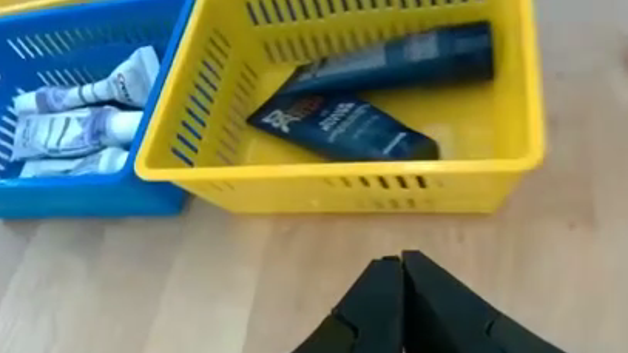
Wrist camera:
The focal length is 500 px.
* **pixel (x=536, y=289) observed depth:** 7.2 in
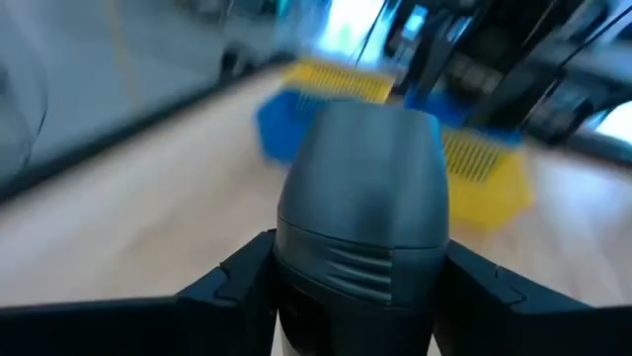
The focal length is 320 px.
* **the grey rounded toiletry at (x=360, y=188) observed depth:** 3.0 in
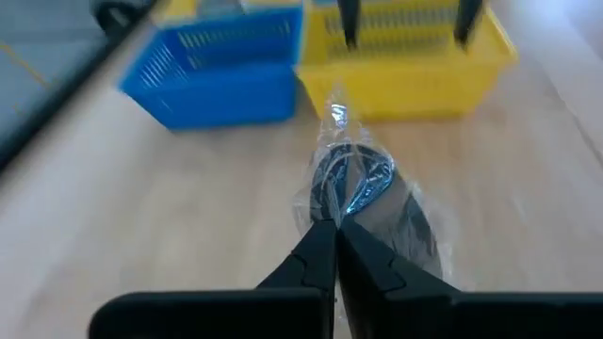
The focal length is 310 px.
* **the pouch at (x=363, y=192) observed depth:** 5.0 in
